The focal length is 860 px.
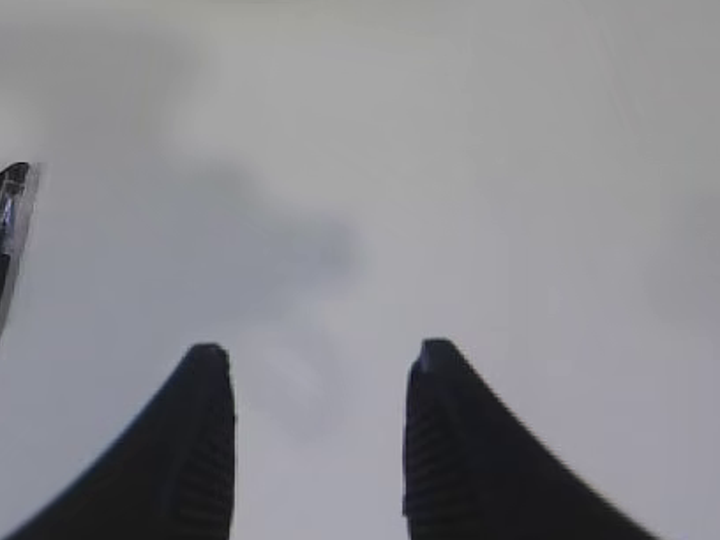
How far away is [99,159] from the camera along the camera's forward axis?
0.358m

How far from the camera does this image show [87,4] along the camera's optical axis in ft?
1.223

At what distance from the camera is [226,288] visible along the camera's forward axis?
1.163 ft

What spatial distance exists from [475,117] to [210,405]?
1.015 ft

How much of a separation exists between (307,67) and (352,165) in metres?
0.050

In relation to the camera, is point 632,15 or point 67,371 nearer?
point 67,371

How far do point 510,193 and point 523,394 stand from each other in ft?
0.282

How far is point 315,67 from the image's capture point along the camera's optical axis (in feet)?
1.255

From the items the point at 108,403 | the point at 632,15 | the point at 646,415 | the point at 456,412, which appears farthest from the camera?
the point at 632,15

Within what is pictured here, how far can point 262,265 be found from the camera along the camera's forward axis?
0.359 m

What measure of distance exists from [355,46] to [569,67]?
10.0 cm

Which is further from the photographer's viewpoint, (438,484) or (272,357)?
(272,357)

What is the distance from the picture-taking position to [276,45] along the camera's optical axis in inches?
15.05

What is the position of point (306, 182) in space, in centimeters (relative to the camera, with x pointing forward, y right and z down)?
(37.0, -2.3, -3.7)

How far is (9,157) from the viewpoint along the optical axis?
0.353 metres

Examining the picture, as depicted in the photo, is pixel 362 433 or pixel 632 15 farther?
pixel 632 15

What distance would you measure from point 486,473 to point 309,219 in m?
0.284

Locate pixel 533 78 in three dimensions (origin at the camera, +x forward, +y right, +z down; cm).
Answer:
(39.7, 8.0, -8.8)

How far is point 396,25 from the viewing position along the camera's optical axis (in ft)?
1.290

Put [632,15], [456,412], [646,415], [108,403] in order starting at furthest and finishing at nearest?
[632,15] → [646,415] → [108,403] → [456,412]

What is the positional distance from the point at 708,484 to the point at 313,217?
192 millimetres

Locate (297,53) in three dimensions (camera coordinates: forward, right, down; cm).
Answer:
(38.3, -2.8, -9.7)

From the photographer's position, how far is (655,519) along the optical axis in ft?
1.182
